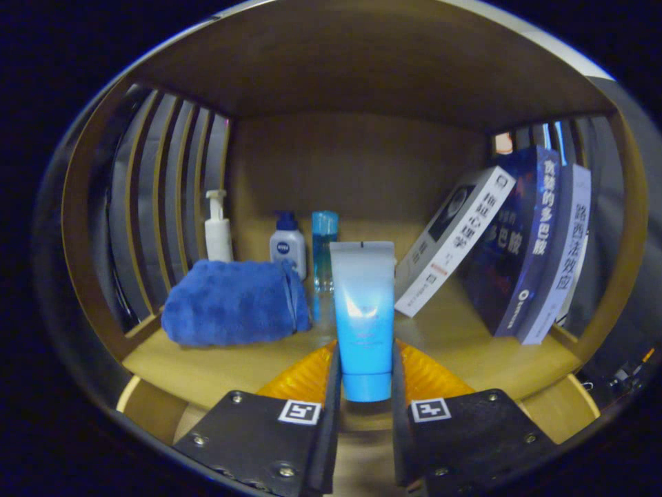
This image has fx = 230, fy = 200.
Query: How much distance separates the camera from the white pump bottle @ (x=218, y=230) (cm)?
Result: 33.4 centimetres
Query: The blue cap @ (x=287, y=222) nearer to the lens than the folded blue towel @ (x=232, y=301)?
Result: No
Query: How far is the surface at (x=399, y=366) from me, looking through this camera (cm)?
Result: 10.2 centimetres
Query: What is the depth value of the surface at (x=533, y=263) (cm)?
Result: 16.7 centimetres
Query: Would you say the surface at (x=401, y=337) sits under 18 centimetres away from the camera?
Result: No
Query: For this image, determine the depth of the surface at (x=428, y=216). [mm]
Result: 393 millimetres
